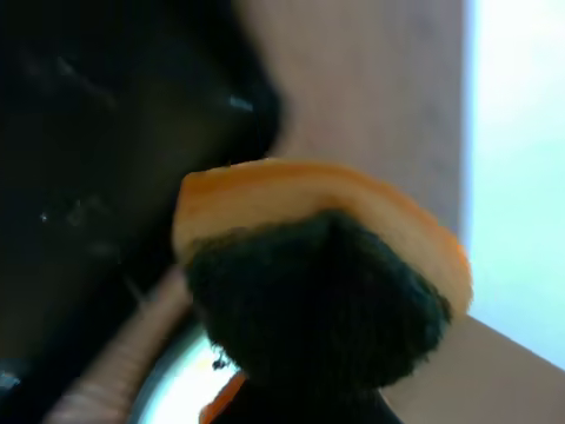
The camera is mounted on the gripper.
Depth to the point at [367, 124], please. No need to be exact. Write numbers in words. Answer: Thirty-seven centimetres
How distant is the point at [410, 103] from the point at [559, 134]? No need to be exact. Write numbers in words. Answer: Twenty-two centimetres
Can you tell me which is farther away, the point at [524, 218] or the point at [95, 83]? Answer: The point at [524, 218]
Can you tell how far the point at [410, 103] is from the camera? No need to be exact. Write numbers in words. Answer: Forty-one centimetres
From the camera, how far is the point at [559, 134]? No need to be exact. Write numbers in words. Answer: Forty-six centimetres
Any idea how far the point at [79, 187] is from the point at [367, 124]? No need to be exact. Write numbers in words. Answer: Twenty-six centimetres
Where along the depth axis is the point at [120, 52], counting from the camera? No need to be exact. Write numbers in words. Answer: Nineteen centimetres
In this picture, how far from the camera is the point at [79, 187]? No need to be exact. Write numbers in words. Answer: Twenty centimetres
